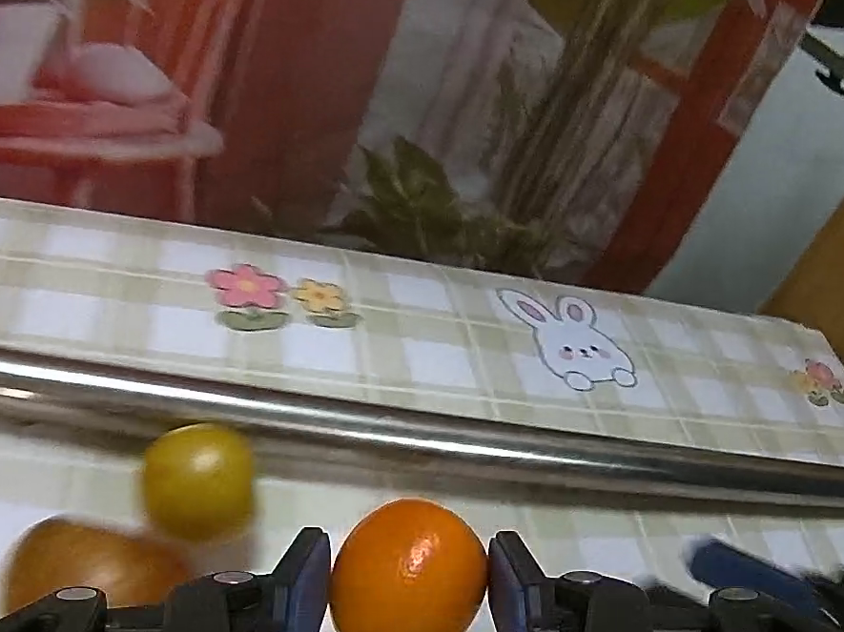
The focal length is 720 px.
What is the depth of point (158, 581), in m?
0.182
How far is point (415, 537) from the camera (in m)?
0.138
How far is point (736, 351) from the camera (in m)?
0.497
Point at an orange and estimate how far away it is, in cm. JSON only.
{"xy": [410, 573], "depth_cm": 13.3}
